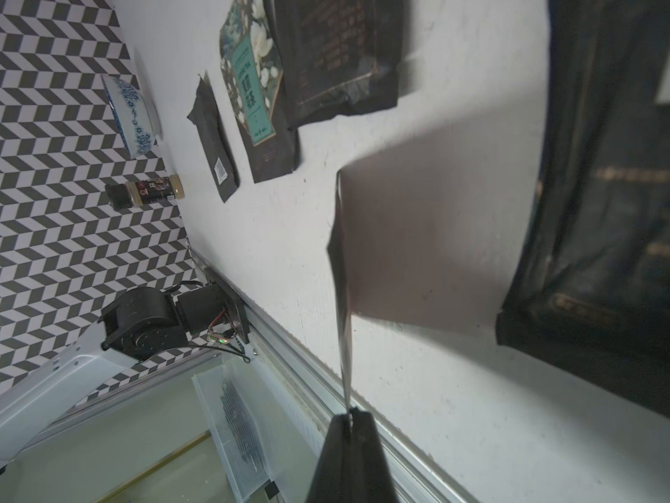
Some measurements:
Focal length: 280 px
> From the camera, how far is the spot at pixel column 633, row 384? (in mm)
approximately 62 millimeters
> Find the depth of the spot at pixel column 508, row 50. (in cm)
approximately 7.0 centimeters
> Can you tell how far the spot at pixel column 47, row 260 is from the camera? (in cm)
approximately 52.9 centimeters
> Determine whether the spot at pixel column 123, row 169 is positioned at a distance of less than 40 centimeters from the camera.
nope
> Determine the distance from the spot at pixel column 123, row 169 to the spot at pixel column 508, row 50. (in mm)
approximately 691 millimeters
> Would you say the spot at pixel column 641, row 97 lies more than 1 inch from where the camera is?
yep
